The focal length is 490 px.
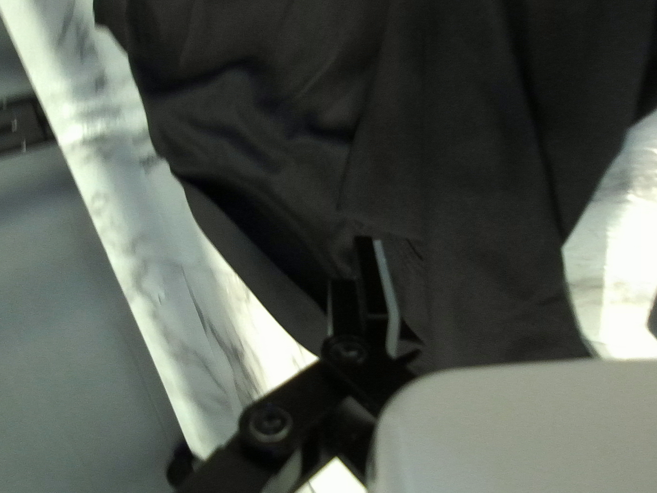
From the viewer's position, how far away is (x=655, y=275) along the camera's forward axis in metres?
0.193

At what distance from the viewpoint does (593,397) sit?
7.2 centimetres

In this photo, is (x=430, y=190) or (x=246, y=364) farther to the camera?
(x=246, y=364)

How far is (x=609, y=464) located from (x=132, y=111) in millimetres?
404

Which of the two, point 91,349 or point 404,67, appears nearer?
point 404,67

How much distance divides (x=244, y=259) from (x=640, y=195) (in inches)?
7.75

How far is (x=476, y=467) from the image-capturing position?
6.4 centimetres

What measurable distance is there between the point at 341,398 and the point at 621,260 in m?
0.154

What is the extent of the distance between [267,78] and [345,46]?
0.048m

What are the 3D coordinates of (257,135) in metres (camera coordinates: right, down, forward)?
(-0.040, -0.061, 0.273)

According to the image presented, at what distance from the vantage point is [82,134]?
46.8 centimetres

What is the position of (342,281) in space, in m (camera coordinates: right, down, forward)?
(0.004, 0.010, 0.134)

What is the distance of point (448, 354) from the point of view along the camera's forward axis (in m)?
0.208

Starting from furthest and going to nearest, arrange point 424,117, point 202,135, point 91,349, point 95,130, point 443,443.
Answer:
point 91,349 > point 95,130 > point 202,135 > point 424,117 > point 443,443

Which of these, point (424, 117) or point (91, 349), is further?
point (91, 349)

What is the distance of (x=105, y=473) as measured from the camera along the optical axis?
60.3cm

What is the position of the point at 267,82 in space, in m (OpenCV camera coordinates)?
(-0.032, -0.086, 0.260)

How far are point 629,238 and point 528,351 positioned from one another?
0.058 metres

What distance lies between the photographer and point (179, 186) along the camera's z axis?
0.395 m

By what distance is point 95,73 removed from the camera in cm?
40.3

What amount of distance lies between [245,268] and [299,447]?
205 millimetres

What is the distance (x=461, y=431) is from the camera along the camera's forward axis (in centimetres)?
6.8

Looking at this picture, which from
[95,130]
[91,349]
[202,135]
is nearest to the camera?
[202,135]
